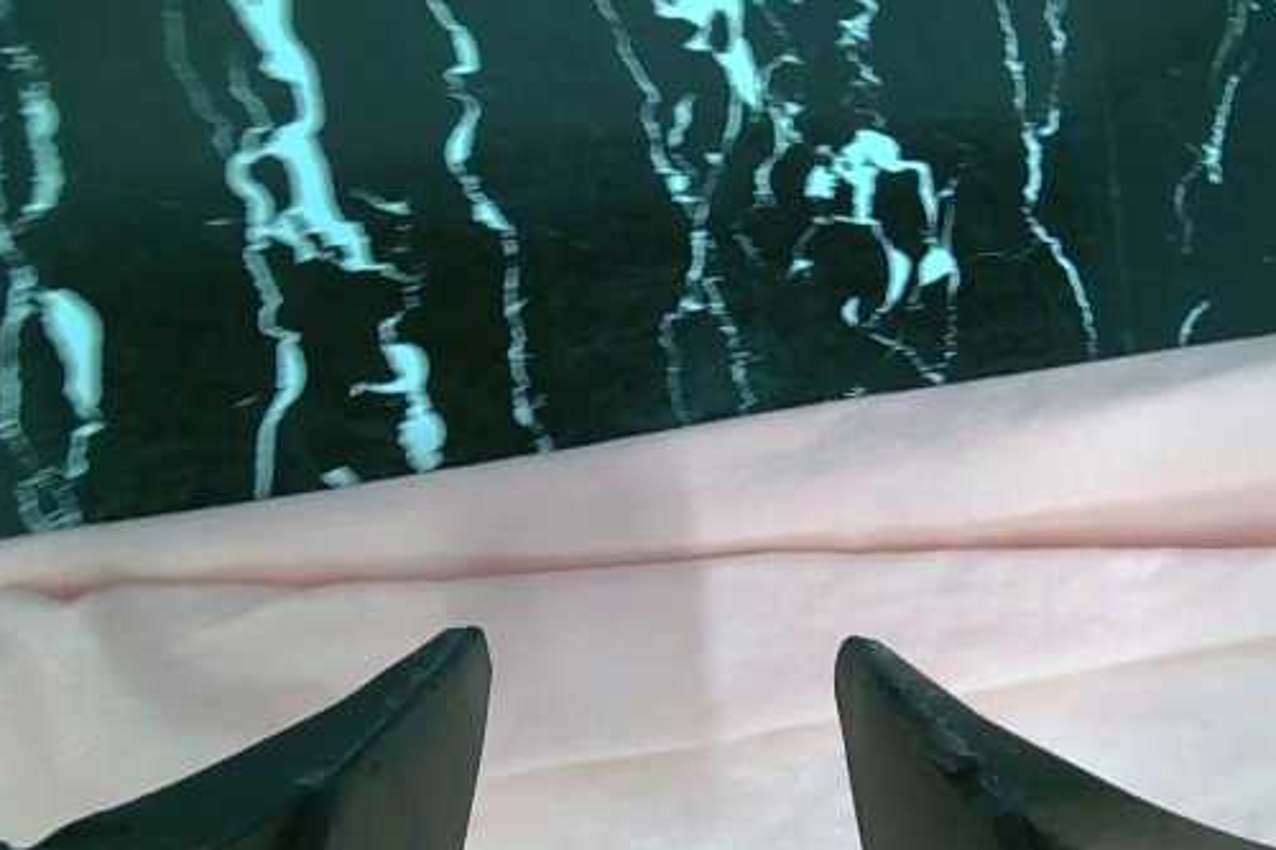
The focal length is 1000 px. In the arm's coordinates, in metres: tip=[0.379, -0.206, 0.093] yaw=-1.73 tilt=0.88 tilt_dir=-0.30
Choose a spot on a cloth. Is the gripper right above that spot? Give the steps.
Cloth: pixel (1195, 567)
Where the gripper would land: (608, 625)
Gap right in the image ≈ 0.147 m
Gap up in the image ≈ 0.013 m
Image right, in the arm's axes = (cos(yaw), sin(yaw)) = (cos(-1.73), sin(-1.73)) = (-0.159, -0.987)
Image up, in the arm's axes = (-sin(yaw), cos(yaw)) = (0.987, -0.159)
Move = gap right · image right + gap up · image up = 0.147 · (-0.159, -0.987) + 0.013 · (0.987, -0.159) = (-0.011, -0.147) m
Goal = tip + move = (0.379, -0.206) + (-0.011, -0.147) = (0.368, -0.353) m
Distance to move = √((-0.011)² + (-0.147)²) = 0.147 m
Lined up (within 0.02 m)? 0.147 ≥ 0.02, so no
